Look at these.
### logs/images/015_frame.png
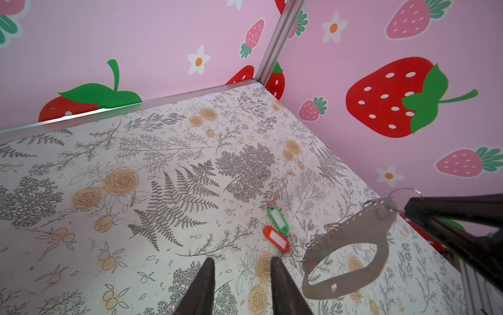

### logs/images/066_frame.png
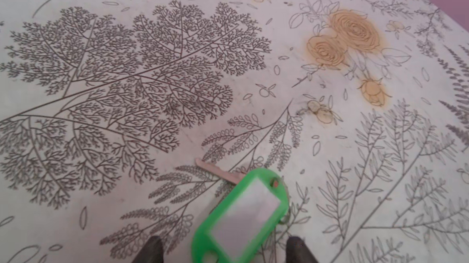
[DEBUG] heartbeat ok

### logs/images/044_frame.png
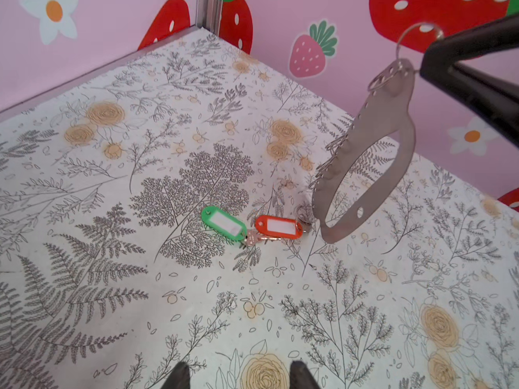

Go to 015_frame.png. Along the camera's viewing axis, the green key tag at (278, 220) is 12 in out.
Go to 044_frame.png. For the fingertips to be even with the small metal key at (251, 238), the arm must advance 6 in.
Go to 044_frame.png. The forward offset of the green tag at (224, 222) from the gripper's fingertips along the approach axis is 7 in.
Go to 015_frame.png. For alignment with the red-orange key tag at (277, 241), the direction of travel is right.
